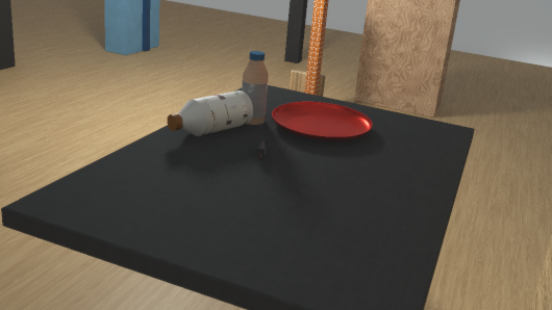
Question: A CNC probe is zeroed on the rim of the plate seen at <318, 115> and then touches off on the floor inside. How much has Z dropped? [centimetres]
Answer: 1.8cm.

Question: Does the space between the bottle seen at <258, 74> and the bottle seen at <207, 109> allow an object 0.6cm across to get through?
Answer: Yes.

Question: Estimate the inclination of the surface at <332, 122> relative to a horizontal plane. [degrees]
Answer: 0 deg.

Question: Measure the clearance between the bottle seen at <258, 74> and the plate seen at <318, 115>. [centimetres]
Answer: 1.4cm.

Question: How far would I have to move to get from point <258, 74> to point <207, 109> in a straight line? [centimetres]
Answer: 13.7cm.

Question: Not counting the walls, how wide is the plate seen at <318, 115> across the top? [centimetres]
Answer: 20.4cm.

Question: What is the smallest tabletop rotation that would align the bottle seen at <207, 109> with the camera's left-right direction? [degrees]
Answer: 44 deg.

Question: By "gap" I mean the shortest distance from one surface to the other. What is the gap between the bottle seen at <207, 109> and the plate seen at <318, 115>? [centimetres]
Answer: 4.5cm.

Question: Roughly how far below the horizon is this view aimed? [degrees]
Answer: 24 deg.

